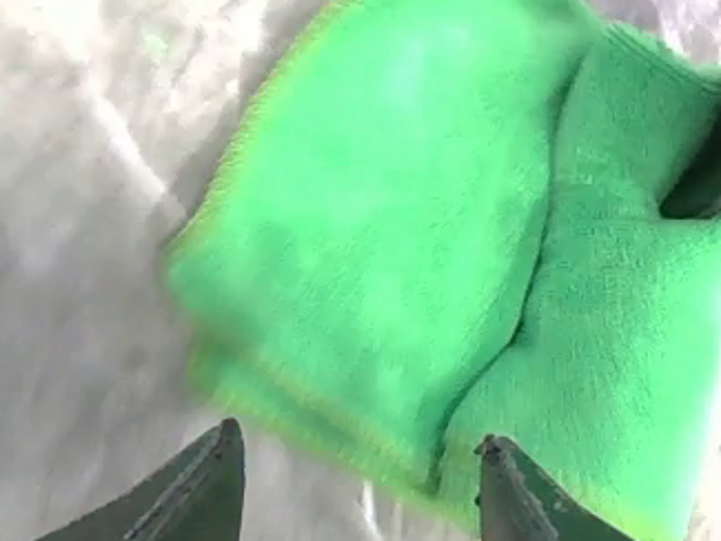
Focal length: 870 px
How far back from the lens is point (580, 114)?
0.249 metres
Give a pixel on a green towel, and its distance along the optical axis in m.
(442, 236), 0.236 metres
